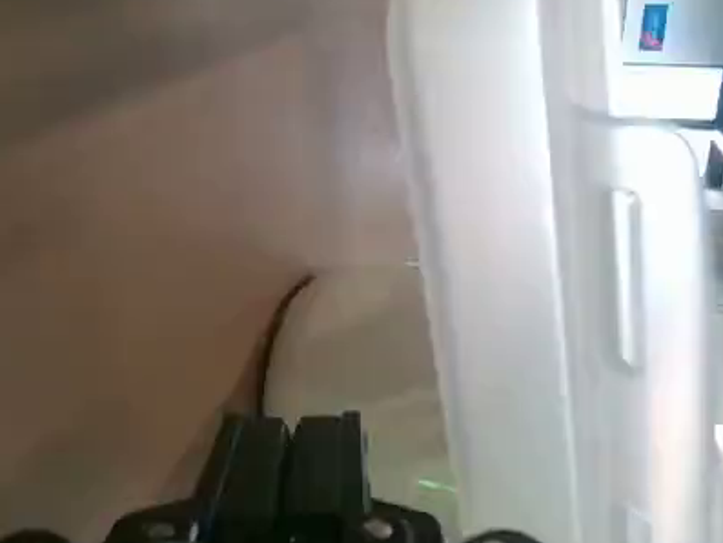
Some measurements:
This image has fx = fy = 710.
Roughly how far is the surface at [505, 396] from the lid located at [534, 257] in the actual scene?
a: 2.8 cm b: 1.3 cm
a
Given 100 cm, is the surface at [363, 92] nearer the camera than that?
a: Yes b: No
a
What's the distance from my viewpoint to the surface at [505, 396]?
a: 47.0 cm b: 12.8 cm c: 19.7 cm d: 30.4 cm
b
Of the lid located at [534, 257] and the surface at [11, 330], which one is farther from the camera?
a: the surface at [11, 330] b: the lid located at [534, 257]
a
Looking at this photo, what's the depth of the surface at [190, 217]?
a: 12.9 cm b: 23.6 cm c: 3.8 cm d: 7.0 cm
b
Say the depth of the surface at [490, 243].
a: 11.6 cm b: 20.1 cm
a
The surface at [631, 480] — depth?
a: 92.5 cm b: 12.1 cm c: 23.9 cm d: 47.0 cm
b
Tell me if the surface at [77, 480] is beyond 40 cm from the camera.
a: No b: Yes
a
